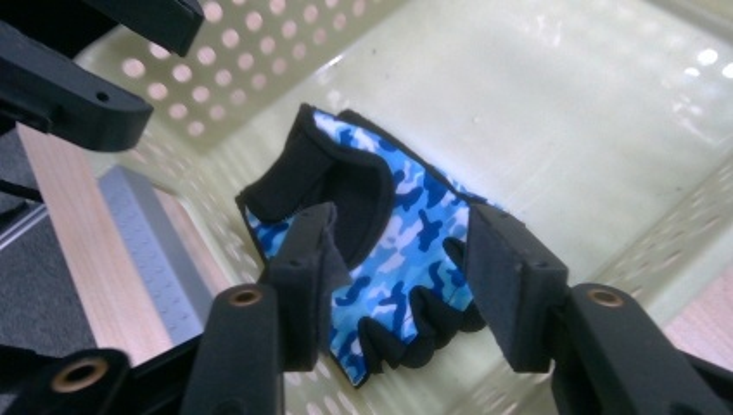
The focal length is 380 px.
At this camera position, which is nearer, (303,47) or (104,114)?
(104,114)

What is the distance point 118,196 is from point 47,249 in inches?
46.45

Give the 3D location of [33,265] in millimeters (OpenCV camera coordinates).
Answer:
(-893, 157, 1004)

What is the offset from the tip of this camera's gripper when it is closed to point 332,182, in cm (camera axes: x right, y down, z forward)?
(-2.4, -1.8, 5.6)

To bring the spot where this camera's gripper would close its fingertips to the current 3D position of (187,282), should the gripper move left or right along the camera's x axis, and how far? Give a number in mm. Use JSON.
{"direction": "left", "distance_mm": 65}

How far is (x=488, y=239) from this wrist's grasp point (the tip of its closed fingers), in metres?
0.031

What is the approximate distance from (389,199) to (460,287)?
0.046 metres

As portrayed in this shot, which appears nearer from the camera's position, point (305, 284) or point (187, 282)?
point (305, 284)

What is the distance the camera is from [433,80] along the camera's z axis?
220 mm

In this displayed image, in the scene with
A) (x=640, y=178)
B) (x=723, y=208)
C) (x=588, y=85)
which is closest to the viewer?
(x=723, y=208)

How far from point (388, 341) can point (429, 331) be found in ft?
0.057

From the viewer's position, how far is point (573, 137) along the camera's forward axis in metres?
0.191

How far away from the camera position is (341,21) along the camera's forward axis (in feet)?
0.742

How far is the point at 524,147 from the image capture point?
0.194 metres

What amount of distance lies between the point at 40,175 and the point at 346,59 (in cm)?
22.4

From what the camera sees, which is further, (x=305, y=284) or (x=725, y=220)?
(x=725, y=220)

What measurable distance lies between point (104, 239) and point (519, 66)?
0.868 feet

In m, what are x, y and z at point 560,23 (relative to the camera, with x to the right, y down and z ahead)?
(0.114, -0.107, 0.217)

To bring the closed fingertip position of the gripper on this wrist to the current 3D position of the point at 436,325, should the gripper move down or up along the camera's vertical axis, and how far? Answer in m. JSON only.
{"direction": "down", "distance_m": 0.042}

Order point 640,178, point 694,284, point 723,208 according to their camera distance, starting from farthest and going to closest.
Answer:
1. point 640,178
2. point 723,208
3. point 694,284

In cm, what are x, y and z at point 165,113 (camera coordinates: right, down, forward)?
(-10.6, -5.0, 19.8)

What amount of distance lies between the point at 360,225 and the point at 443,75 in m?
0.113

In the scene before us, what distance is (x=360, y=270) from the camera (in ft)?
0.542

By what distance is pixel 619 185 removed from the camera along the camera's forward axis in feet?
0.584

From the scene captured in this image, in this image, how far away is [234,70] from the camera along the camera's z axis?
20.5 cm

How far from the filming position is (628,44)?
204 mm

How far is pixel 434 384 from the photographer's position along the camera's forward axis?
0.531 feet
